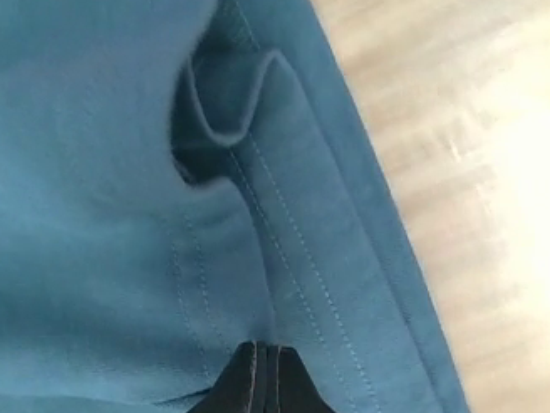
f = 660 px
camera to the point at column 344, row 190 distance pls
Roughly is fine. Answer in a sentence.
From the viewpoint of this photo, the point at column 344, row 190 is 6 in away.
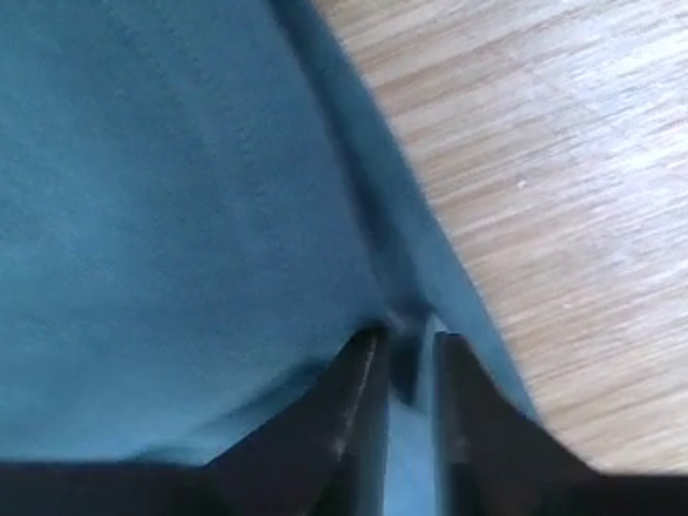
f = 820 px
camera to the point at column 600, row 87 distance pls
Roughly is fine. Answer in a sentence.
From the viewpoint of this photo, the point at column 600, row 87 is 6 in away.
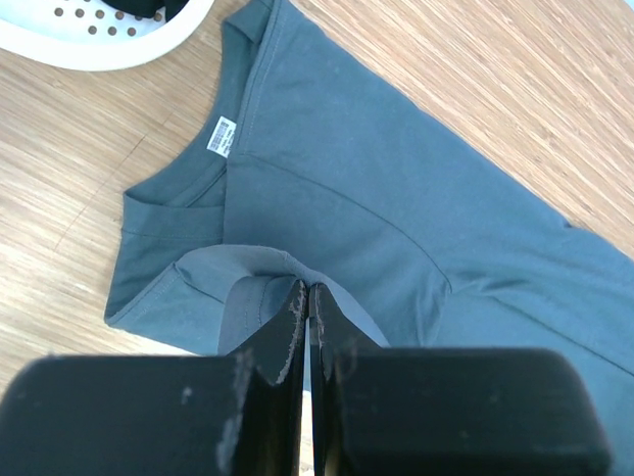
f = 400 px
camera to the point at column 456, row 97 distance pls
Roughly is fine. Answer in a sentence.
From the viewpoint of this photo, the point at column 456, row 97 is 14 in away.
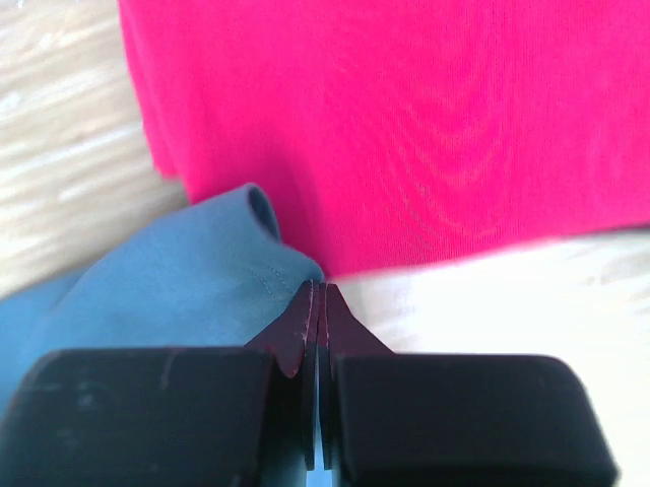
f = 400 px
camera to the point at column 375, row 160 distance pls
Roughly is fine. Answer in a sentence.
From the viewpoint of this photo, the point at column 375, row 160 is 5 in away.
